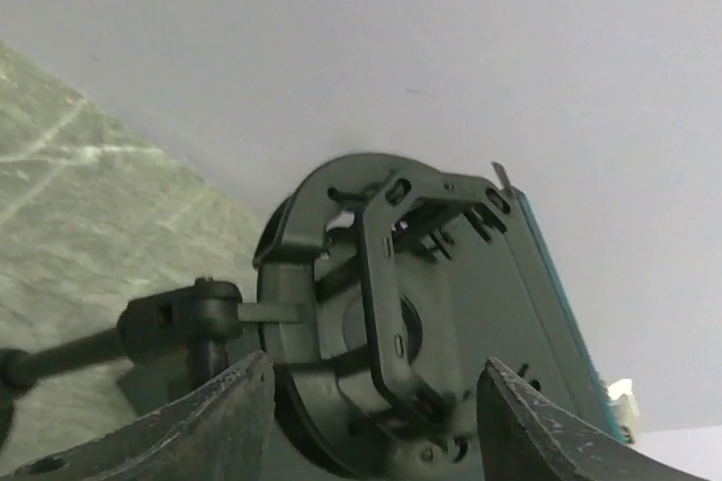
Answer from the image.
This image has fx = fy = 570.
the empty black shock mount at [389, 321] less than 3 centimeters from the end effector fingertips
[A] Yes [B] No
[A]

